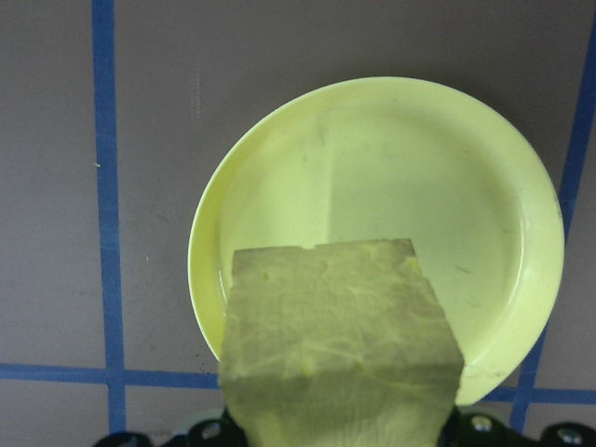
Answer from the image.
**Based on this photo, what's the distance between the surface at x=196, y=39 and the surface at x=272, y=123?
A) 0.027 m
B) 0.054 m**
B

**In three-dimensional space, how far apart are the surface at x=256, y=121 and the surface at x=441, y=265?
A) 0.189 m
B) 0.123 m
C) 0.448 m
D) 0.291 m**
B

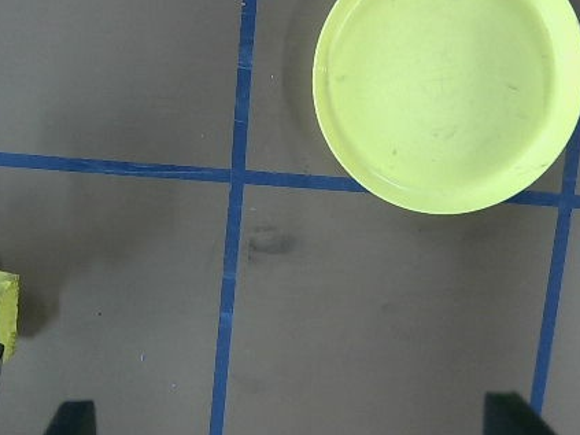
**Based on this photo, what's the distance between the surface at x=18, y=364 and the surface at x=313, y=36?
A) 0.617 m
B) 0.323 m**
B

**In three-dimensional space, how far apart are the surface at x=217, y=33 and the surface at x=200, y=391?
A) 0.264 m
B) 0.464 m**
A

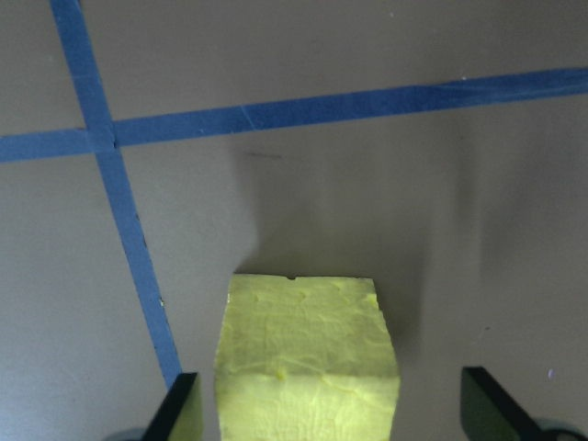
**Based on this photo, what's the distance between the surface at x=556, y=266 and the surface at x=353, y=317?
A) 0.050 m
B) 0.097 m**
B

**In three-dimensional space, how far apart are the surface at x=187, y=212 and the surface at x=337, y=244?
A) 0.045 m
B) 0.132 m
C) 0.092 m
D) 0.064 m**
D

